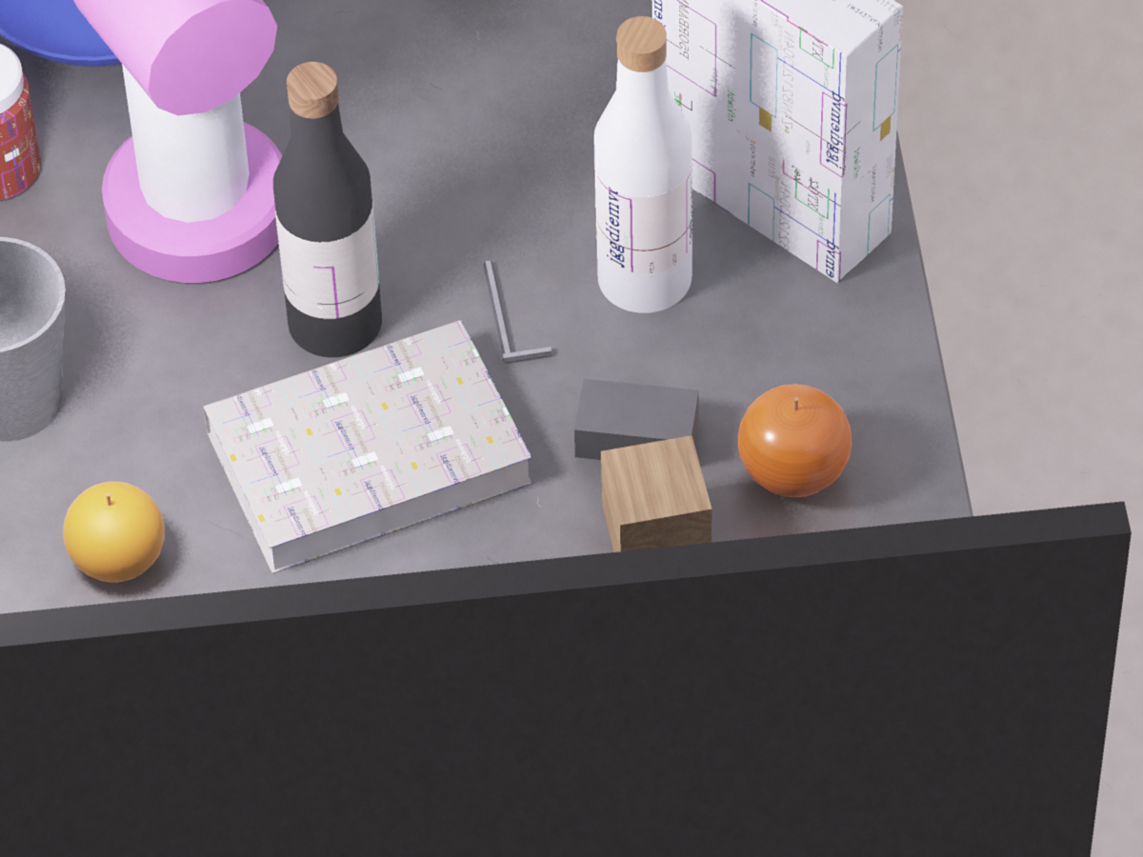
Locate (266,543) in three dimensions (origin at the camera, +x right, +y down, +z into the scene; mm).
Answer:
(-186, 70, 2901)

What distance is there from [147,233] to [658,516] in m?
0.404

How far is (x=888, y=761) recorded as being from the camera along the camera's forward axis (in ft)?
8.356

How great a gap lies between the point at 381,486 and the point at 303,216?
0.171 m

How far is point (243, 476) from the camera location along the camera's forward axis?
9.565ft

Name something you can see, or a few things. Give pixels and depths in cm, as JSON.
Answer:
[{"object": "bottle", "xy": [643, 179], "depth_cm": 291.6}]

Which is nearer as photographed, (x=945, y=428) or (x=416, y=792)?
(x=416, y=792)

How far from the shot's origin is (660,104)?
2.888m

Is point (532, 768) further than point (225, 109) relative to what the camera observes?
No

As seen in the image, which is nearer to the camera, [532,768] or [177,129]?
[532,768]

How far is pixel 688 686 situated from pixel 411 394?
0.531 m

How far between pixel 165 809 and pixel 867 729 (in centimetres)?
37.3

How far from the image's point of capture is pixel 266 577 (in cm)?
290.3

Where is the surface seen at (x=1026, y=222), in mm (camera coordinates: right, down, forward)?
(391, -177, 4089)

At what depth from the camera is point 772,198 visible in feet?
9.909

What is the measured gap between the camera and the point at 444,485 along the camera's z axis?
290.9 cm

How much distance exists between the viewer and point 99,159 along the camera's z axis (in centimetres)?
310.7

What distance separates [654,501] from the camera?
2862 millimetres
